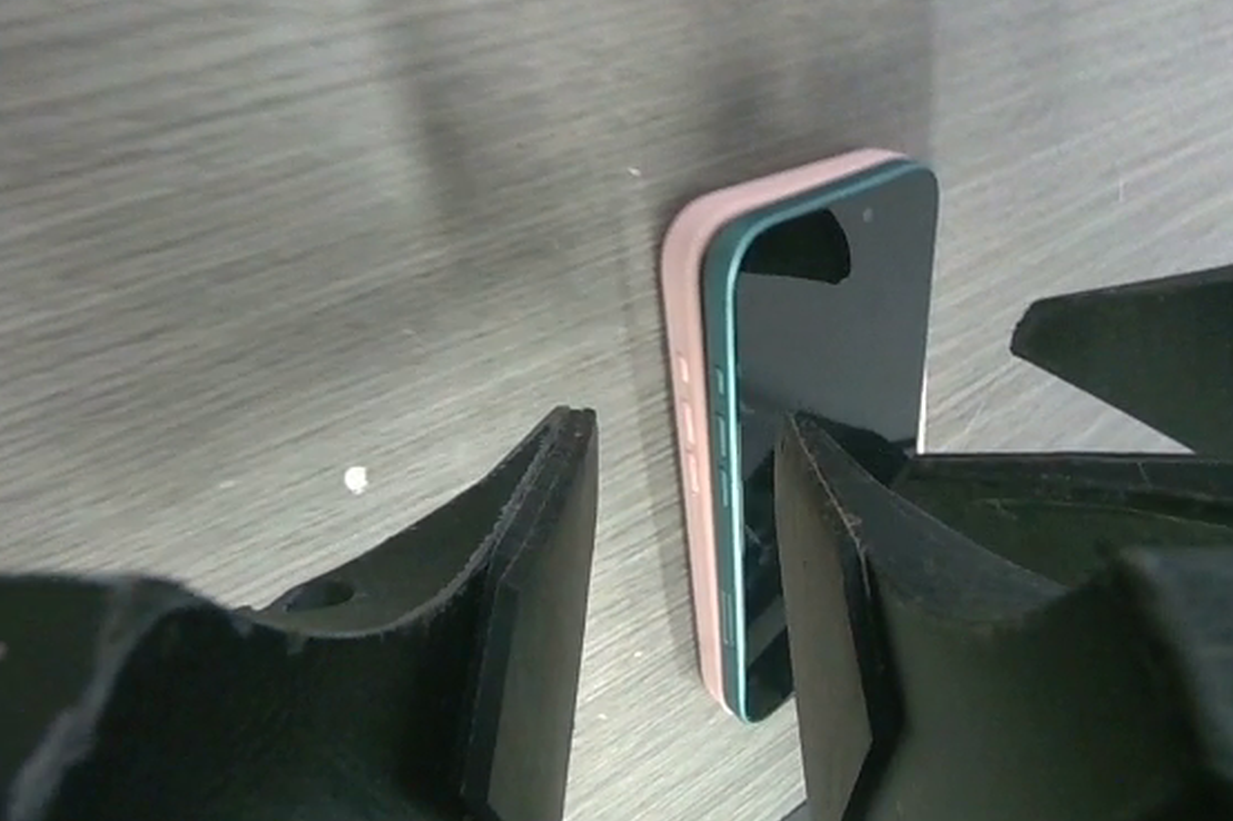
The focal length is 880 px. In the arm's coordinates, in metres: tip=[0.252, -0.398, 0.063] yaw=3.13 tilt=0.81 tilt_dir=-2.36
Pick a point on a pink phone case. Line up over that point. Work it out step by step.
Pink phone case: at (708, 214)
Going straight down, the gripper lands at: (555, 352)
Gap right in the image ≈ 0.032 m
Gap up in the image ≈ 0.027 m
Image right, in the arm's axes = (cos(yaw), sin(yaw)) = (cos(3.13), sin(3.13)) = (-1.000, 0.012)
Image up, in the arm's axes = (-sin(yaw), cos(yaw)) = (-0.012, -1.000)
Move = gap right × image right + gap up × image up = 0.032 × (-1.000, 0.012) + 0.027 × (-0.012, -1.000) = (-0.032, -0.027) m
New position = tip + move = (0.252, -0.398) + (-0.032, -0.027) = (0.220, -0.425) m
Length of the move = √((-0.032)² + (-0.027)²) = 0.042 m
Lined up already (within 0.02 m)? 0.042 ≥ 0.02, so no
